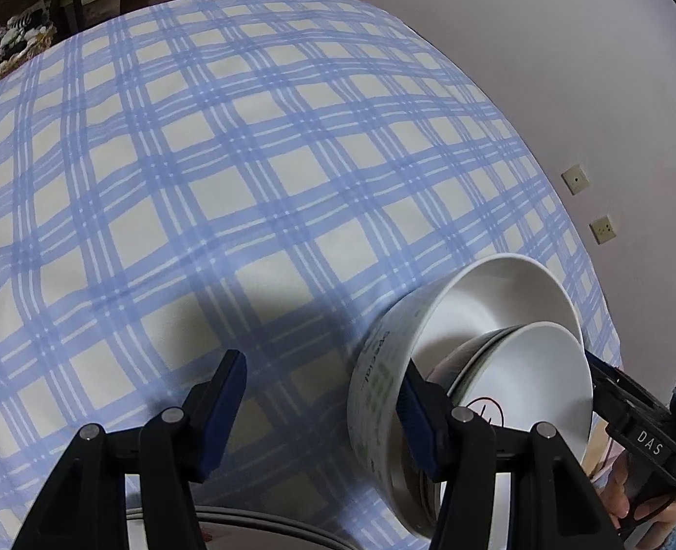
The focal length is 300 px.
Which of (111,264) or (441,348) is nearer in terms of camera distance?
(111,264)

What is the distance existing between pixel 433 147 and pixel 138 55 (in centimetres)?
26.3

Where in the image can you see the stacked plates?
[283,547]

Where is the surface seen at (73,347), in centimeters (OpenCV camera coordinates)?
(-12.9, 3.6, 10.2)

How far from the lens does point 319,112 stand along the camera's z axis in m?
0.191

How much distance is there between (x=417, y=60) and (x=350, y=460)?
1.273 feet

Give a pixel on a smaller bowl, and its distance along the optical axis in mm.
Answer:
[541,381], 142 mm

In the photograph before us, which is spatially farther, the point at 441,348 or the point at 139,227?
the point at 441,348

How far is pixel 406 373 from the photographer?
0.097m

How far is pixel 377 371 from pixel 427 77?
311mm

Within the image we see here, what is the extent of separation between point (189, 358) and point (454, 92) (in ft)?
1.211

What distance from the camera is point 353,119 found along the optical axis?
0.199 meters

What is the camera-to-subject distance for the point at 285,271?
0.148 metres

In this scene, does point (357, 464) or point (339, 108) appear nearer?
point (357, 464)

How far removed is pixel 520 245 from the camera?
0.755ft

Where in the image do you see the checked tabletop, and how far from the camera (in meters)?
(234, 205), 0.149 meters

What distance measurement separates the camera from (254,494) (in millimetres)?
117

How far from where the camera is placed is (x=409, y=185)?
197 mm

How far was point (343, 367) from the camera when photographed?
5.78 inches

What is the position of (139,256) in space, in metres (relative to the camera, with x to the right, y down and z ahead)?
(-0.098, -0.009, 0.125)
